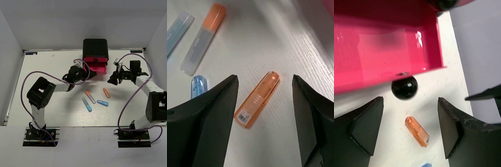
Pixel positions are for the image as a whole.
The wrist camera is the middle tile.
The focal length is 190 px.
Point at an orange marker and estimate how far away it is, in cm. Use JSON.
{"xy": [257, 99], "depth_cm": 25.5}
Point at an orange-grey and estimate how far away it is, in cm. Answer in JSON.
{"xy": [203, 38], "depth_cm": 29.2}
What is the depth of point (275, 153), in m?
0.248
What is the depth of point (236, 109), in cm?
27.0
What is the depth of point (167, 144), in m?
0.055
